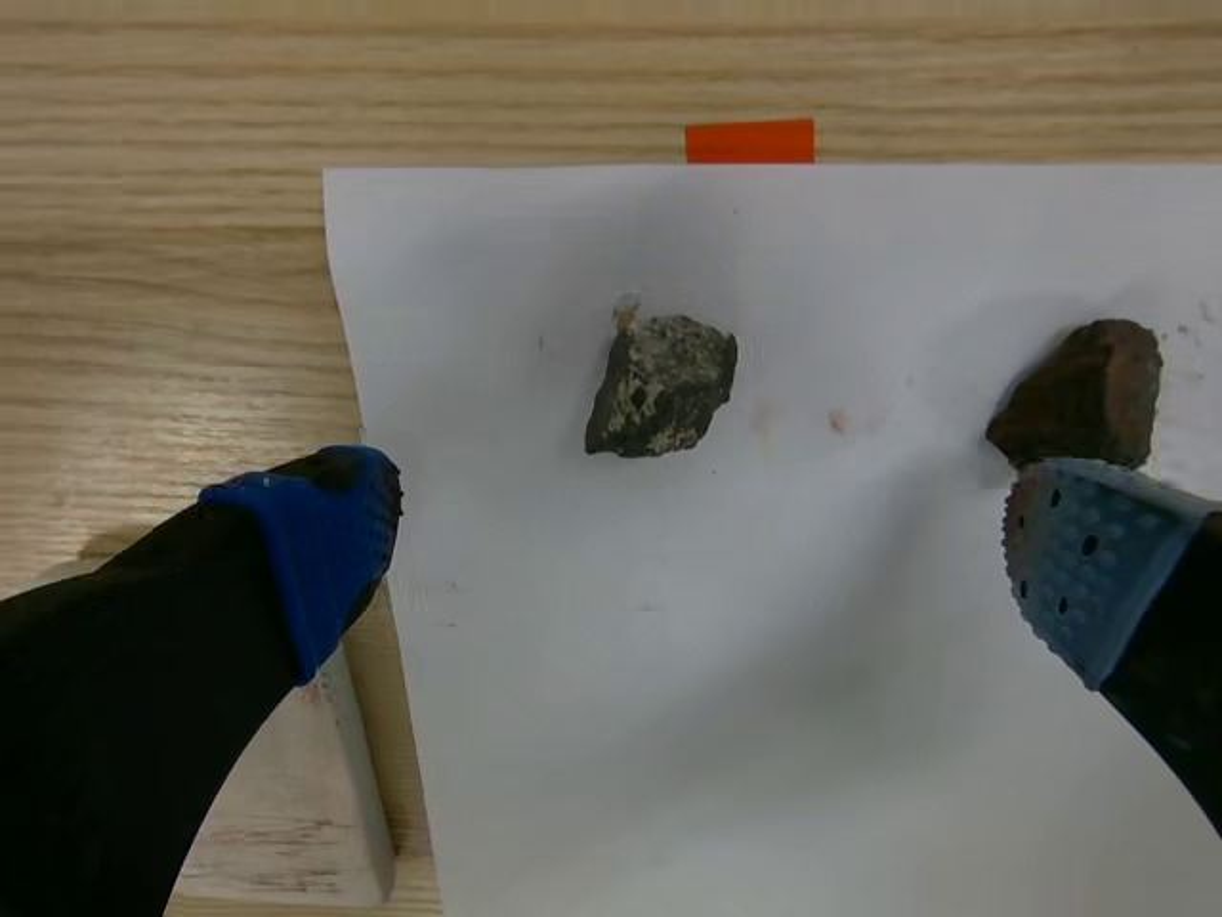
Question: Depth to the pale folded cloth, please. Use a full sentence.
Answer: From the lens, the pale folded cloth is about 7.1 inches away.

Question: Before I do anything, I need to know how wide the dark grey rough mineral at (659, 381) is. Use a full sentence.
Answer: Measured across, the dark grey rough mineral at (659, 381) comes to 0.8 inches.

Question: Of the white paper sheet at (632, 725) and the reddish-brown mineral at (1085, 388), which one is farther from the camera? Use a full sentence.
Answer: Of the reddish-brown mineral at (1085, 388) and the white paper sheet, the one sitting further away is the white paper sheet.

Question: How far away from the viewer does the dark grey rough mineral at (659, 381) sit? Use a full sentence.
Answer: The distance between the lens and the dark grey rough mineral at (659, 381) is 4.6 inches.

